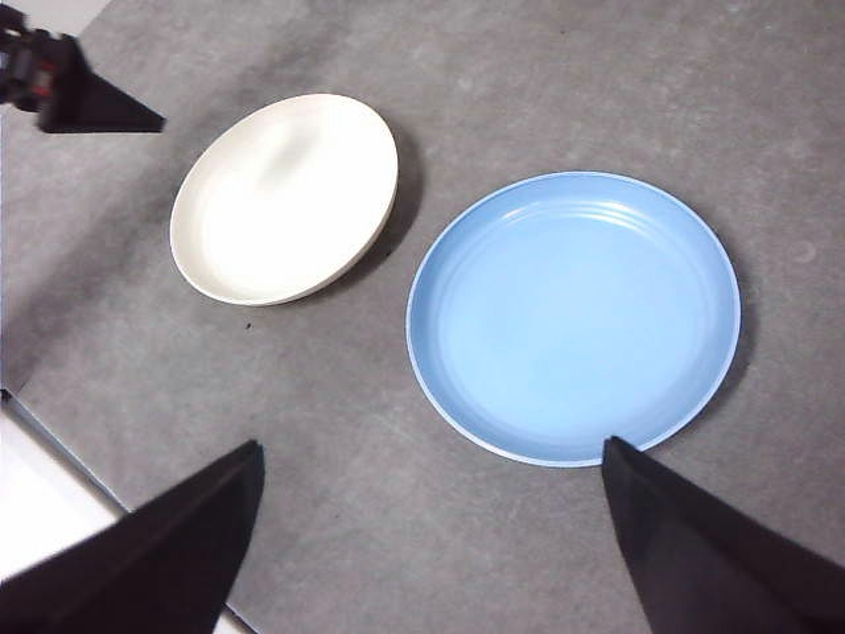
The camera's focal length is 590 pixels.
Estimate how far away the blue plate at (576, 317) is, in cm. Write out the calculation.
Real size ~ 19.9 cm
Edges: (413, 369), (733, 268)
Size in pixels = sqrt((733 - 413)**2 + (369 - 268)**2) = 336 px
Distance = focal length * real size / size in pixels = 590 * 19.9 / 336 = 34.9 cm
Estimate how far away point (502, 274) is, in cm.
40.8
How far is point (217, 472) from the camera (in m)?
0.105
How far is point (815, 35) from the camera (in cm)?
42.7
